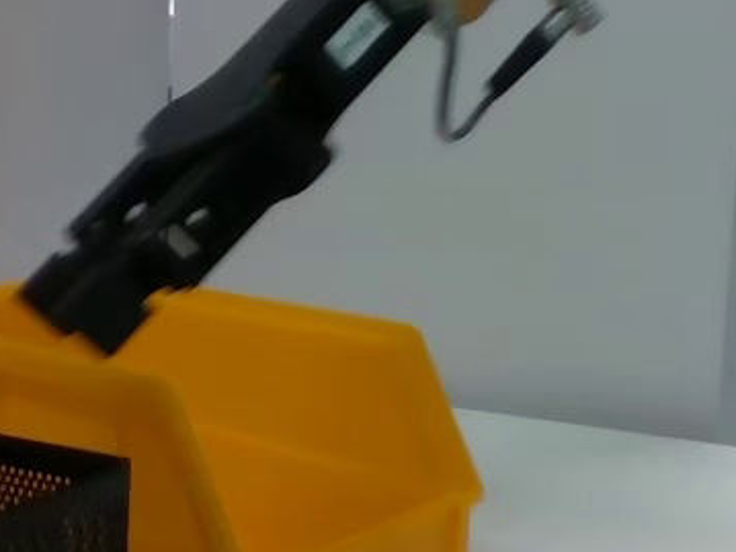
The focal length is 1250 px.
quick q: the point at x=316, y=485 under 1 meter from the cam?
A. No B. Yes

B. Yes

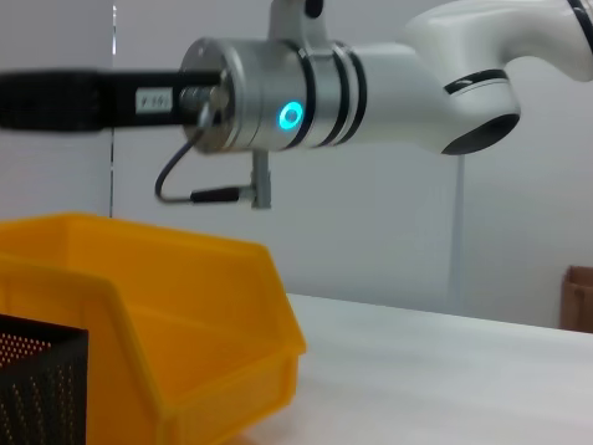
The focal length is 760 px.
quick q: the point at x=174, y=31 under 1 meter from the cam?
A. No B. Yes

B. Yes

